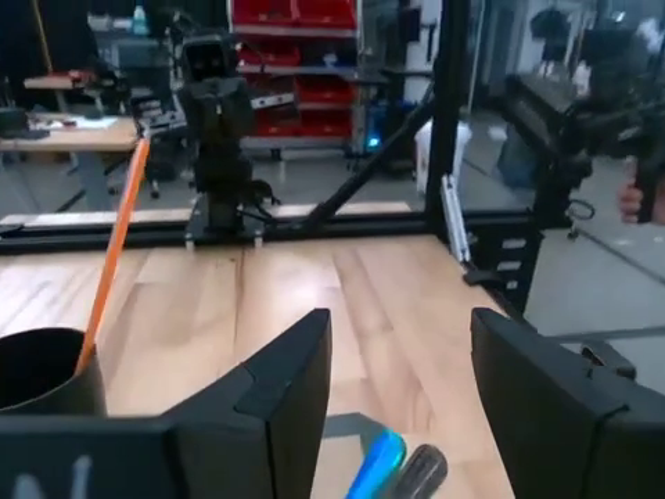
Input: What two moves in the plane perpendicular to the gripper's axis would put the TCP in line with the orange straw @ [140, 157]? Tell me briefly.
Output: It's 13.9 cm left and 2.0 cm up.
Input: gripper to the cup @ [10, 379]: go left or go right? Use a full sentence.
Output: Relative to the gripper, the cup @ [10, 379] is on the left.
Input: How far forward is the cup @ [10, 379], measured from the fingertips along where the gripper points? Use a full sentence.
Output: Looking down the gripper's axis, the fingertips are behind the cup @ [10, 379] by 14.3 cm.
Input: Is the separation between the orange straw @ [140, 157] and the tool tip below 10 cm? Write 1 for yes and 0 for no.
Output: 0
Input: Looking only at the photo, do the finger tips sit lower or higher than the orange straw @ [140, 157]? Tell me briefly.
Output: The finger tips are lower in the photo.
